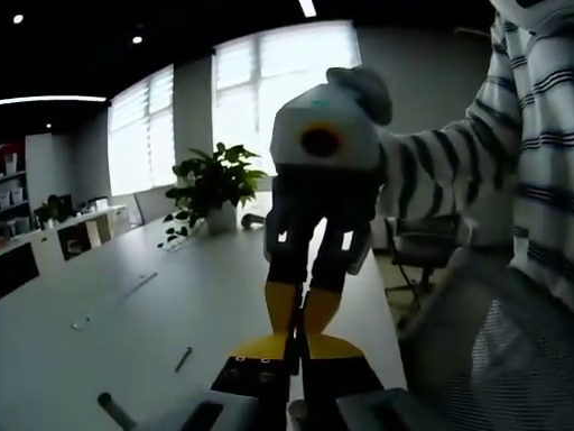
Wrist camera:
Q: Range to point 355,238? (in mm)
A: 153 millimeters
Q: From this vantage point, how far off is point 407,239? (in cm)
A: 142.1 centimeters
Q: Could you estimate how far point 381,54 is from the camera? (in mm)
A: 1996 millimeters
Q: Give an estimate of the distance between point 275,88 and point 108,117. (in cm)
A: 322.9 centimeters
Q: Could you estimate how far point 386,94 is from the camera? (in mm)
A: 137 millimeters
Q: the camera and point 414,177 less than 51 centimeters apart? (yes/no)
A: Yes
